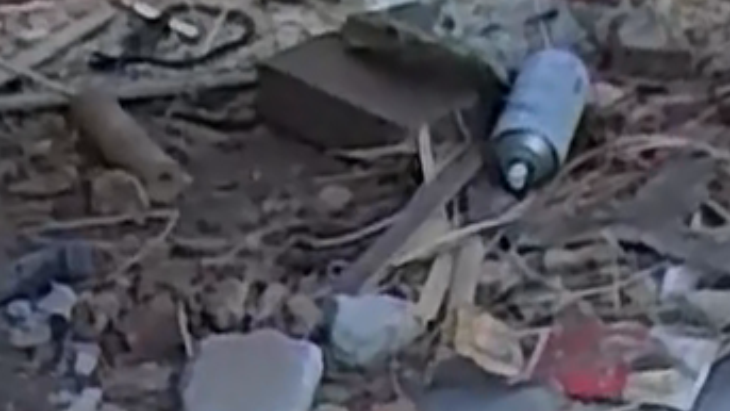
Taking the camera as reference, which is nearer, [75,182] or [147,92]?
[75,182]

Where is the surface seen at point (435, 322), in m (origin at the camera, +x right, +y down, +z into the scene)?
(0.050, 0.083, 1.112)

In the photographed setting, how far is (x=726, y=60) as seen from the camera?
1517 millimetres

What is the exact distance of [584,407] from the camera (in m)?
1.029

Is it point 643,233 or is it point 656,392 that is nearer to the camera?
point 656,392

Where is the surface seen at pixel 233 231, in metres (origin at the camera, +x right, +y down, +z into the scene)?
(-0.106, 0.020, 1.248)

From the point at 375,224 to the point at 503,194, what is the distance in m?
0.108

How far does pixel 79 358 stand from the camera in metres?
1.098

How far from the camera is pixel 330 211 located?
125.2cm

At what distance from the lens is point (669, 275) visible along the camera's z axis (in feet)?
3.776

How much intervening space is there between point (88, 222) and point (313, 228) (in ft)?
0.597

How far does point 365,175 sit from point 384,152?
2.5 cm

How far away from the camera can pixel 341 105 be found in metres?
1.331

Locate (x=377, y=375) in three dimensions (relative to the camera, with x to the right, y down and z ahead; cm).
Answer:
(0.9, 11.8, 108.5)

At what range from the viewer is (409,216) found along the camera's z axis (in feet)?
4.030

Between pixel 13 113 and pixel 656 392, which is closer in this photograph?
pixel 656 392

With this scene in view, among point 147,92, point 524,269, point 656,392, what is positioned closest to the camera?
point 656,392

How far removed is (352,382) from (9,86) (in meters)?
0.528

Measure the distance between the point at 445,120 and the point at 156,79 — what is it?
0.321 meters

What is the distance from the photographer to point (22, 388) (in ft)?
3.531

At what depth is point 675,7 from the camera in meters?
1.583

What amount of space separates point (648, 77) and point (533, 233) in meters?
0.308

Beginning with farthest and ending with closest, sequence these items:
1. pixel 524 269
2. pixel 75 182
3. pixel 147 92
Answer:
pixel 147 92, pixel 75 182, pixel 524 269
